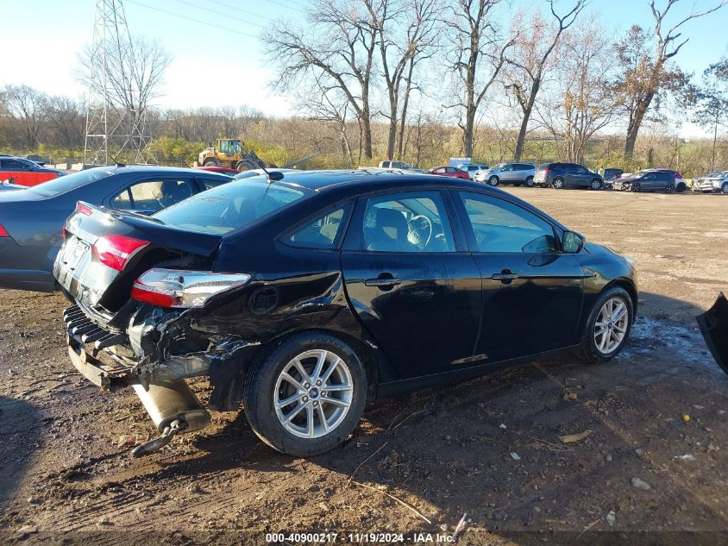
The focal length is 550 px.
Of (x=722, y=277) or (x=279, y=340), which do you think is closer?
(x=279, y=340)

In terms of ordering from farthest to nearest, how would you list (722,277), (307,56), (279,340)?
1. (307,56)
2. (722,277)
3. (279,340)

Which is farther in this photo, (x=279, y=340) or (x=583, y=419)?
(x=583, y=419)

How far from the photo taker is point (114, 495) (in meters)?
2.82

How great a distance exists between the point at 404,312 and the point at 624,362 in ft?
8.30

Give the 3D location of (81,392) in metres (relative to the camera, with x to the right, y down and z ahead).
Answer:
(-2.07, 0.87, 4.04)

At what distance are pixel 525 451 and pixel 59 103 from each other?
8944 cm

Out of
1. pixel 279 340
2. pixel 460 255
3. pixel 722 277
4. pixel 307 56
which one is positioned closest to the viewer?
pixel 279 340

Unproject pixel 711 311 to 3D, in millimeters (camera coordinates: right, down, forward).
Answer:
(3203, 358, 5087)

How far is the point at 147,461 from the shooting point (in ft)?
10.3

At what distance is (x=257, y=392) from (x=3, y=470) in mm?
1447

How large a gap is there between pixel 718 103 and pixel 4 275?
198 ft

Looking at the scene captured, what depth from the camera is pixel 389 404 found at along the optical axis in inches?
155

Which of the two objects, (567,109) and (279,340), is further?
(567,109)

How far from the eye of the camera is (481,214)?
402 cm

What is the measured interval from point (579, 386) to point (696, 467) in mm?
1174

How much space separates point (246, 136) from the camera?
73.0m

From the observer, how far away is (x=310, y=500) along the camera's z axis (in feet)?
9.17

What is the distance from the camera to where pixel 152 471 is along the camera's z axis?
3052mm

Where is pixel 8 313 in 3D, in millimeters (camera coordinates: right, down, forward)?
(-3768, 429, 5847)

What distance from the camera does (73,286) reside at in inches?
133

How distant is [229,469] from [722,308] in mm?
4431

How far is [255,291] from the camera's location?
293cm
